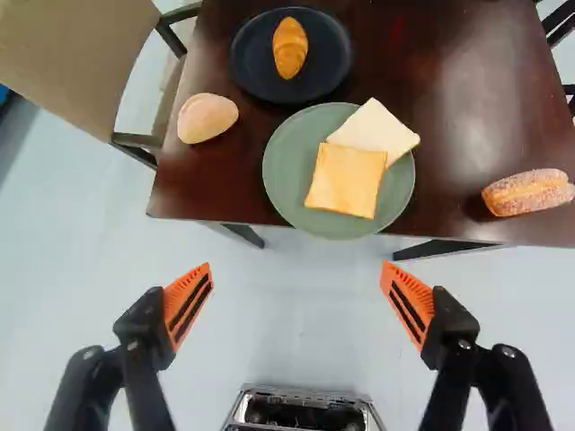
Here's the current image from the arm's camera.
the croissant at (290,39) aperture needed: 0.067 m
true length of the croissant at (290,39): 0.127 m
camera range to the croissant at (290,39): 0.398 m
